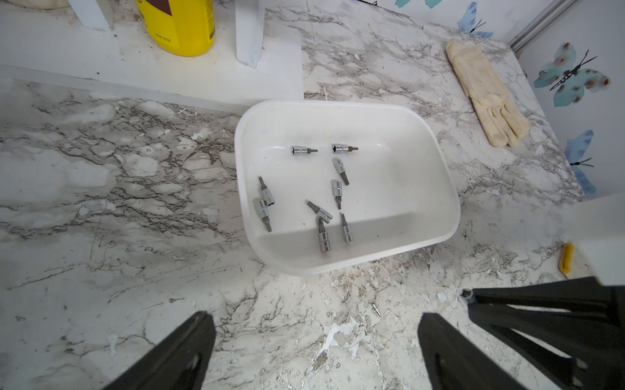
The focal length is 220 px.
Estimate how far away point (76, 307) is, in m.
0.178
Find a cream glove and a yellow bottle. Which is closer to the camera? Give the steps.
Cream glove: pixel (506, 126), depth ≈ 43.7 cm
Yellow bottle: pixel (179, 22), depth ≈ 21.9 cm
Comparison: 21.9 < 43.7
Closer: yellow bottle
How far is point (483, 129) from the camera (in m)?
0.430
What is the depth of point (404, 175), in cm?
32.4
